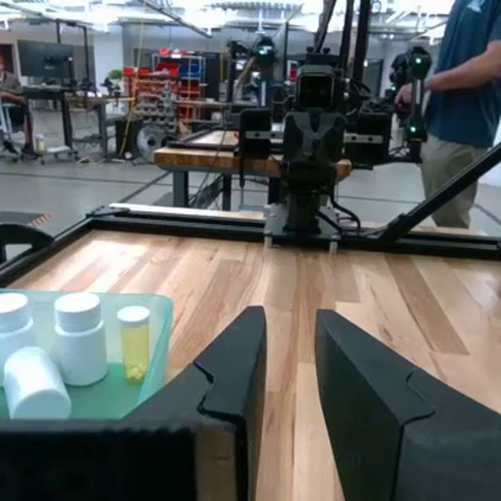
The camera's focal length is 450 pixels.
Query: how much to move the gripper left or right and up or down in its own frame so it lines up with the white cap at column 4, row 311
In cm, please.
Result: left 21.0 cm, then down 10.8 cm
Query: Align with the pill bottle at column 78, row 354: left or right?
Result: left
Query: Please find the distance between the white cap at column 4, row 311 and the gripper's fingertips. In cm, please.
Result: 32.5 cm
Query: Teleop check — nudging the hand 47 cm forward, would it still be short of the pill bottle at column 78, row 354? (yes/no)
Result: no
